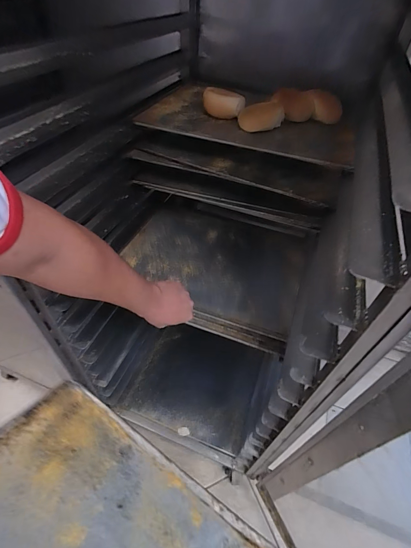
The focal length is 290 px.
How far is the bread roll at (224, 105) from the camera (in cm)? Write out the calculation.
Edges: (202, 102), (245, 102)
Physical size ≈ 9.4 cm
Size in pixels = 245 - 202 = 43 px
Depth = focal length · physical size / size in pixels = 290 · 9.4 / 43 = 63.4 cm
